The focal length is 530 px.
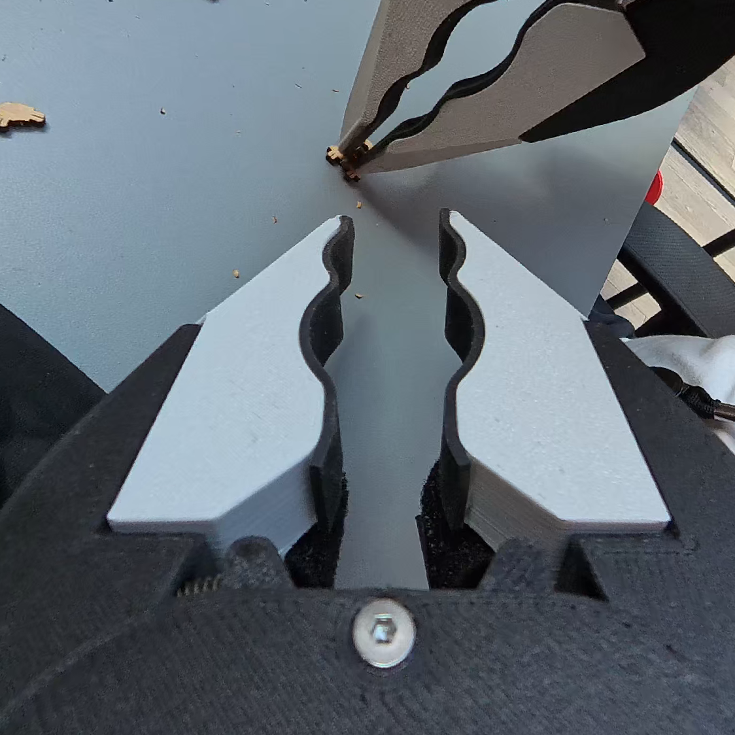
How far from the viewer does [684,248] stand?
466mm

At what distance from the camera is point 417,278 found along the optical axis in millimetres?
193

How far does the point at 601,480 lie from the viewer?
0.070 meters

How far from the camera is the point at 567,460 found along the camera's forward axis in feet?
0.238

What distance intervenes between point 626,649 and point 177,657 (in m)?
0.042

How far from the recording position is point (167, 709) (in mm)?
54

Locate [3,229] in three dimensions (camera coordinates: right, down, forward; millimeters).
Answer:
(-96, -39, 142)

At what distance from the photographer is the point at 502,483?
71mm

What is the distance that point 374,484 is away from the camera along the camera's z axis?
6.66 inches

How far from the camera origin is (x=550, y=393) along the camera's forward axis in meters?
0.081

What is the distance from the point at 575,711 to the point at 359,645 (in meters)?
0.020

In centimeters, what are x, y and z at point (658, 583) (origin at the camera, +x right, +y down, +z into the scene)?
(3.2, 2.2, 6.1)

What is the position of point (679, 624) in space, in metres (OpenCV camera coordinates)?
(0.033, 0.025, 0.058)

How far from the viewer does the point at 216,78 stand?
0.177m
